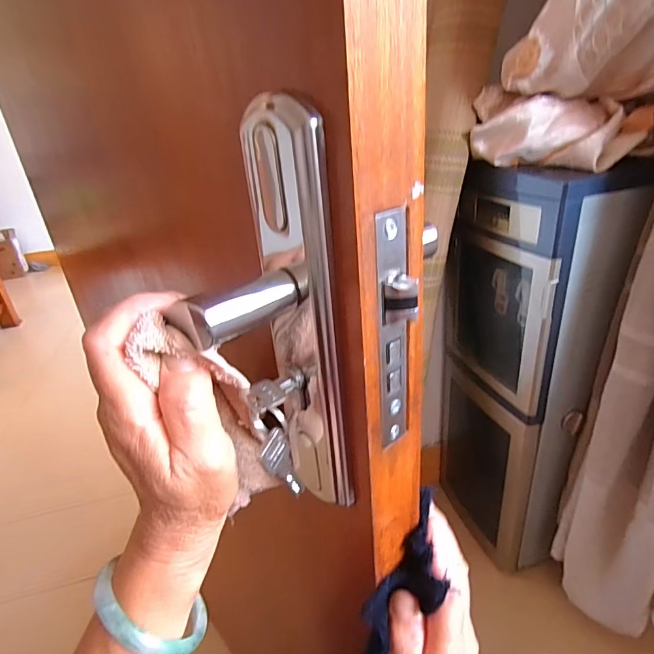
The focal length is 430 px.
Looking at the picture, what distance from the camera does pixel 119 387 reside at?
0.618ft

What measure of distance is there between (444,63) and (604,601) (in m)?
1.068

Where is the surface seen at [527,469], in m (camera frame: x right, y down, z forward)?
(0.427, 0.304, 0.917)

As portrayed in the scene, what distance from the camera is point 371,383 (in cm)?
20.6

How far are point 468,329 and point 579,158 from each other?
0.443 metres

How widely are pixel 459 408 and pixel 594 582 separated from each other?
464mm

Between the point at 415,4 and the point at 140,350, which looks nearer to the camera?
the point at 415,4

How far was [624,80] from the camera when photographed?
2.107ft

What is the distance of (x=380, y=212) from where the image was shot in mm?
176

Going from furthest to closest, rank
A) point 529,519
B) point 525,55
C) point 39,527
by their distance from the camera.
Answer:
point 39,527 → point 529,519 → point 525,55

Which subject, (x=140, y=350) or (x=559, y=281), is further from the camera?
(x=559, y=281)

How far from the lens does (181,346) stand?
0.185m

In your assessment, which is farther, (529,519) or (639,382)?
(529,519)

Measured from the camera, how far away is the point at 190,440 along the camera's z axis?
193 millimetres

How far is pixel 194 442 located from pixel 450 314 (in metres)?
0.930

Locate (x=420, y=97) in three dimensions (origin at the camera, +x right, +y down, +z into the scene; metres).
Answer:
(0.037, -0.090, 0.169)

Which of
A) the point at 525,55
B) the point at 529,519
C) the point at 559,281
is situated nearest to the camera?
the point at 525,55

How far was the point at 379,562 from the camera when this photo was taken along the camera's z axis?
268 millimetres

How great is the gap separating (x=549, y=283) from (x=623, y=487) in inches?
16.08

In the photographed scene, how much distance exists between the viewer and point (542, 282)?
715mm

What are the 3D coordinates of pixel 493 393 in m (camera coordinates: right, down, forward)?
(0.352, 0.140, 0.906)

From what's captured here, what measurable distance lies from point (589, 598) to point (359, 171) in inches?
43.56

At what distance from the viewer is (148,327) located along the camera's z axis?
0.186 m
